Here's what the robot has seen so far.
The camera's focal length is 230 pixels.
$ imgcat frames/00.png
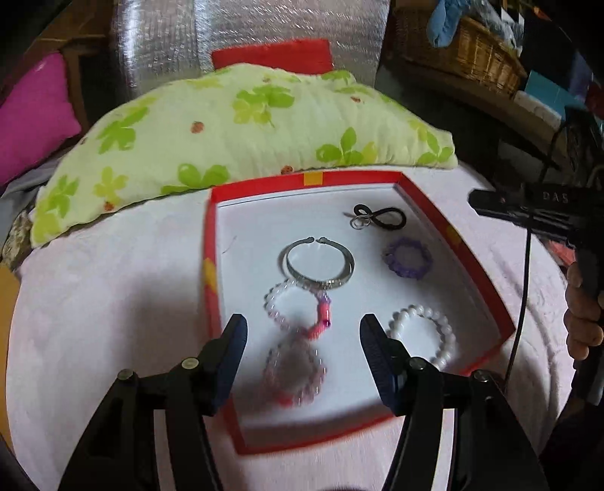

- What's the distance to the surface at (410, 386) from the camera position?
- about 6.8 cm
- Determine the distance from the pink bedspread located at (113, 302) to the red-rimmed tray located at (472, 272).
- about 38.7 cm
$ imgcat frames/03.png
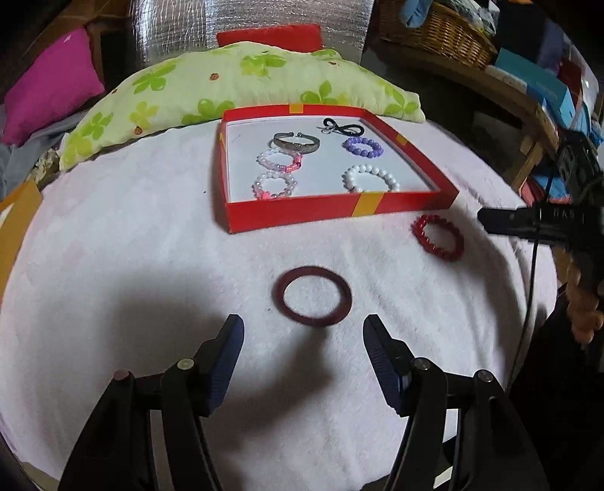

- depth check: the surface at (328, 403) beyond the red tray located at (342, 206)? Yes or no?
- no
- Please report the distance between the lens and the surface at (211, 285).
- about 16.2 cm
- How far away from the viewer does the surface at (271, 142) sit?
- about 28.9 cm
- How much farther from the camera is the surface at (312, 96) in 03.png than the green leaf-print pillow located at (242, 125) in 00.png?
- 11.0 cm
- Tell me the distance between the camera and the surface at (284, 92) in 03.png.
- about 36.5 cm
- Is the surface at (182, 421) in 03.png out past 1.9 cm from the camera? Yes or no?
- yes
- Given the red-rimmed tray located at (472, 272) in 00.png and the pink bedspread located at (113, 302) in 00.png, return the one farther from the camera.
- the red-rimmed tray
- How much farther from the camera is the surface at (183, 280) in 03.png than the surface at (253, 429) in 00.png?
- 3.7 cm
